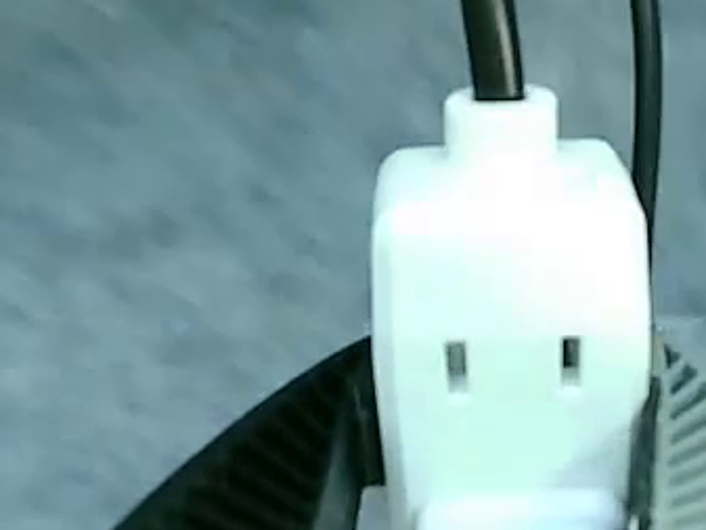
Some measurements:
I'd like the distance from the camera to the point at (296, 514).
0.099 m
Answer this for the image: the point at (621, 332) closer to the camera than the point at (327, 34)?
yep
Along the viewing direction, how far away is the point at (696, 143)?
0.154 m
